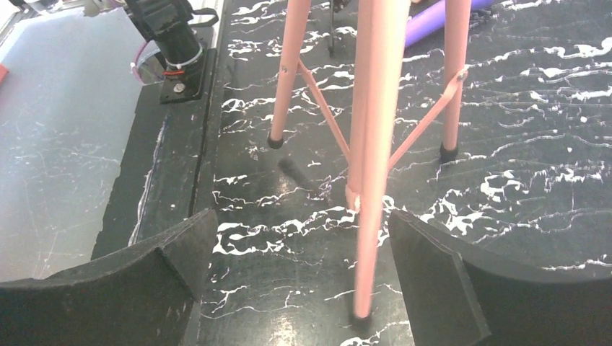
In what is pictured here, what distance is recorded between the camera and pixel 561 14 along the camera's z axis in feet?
1.463

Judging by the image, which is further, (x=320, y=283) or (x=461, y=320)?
(x=320, y=283)

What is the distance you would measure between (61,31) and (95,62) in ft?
0.655

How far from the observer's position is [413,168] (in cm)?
36.1

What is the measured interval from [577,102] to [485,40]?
0.149 metres

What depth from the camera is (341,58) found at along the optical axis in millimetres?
481

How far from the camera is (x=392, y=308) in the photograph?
28.9 cm

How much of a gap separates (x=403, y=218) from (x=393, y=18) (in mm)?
88

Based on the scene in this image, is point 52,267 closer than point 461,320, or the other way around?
point 461,320

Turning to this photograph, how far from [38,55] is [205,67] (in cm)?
42.7

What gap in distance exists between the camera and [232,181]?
39.8cm

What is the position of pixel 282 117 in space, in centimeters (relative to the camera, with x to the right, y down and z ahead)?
(-2.7, -6.5, 35.1)

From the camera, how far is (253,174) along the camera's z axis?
0.398 m

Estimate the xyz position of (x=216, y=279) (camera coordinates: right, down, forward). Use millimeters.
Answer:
(-96, 111, 335)

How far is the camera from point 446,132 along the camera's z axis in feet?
1.114

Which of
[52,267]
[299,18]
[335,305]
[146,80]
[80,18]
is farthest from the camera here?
[80,18]

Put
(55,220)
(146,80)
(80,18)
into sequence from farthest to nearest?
(80,18), (146,80), (55,220)

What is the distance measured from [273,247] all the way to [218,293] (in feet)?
0.242

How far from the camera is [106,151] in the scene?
1.536 feet

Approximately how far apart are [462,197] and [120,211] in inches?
16.35

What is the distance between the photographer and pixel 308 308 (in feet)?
0.994

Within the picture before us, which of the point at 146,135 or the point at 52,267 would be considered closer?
the point at 52,267

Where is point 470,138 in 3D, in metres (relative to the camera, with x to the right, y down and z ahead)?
(0.193, -0.045, 0.368)
